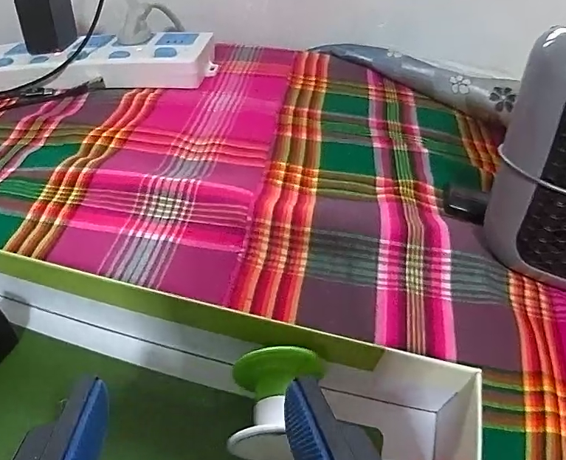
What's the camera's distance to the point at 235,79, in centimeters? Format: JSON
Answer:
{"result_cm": 36.6}
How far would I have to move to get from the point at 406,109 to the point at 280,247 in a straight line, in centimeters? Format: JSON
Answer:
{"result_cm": 19.1}
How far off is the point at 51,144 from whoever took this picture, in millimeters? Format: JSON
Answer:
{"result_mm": 284}
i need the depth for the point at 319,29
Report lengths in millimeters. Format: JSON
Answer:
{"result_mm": 419}
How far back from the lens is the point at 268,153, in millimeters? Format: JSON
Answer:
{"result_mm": 286}
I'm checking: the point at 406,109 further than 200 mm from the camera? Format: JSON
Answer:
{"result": true}
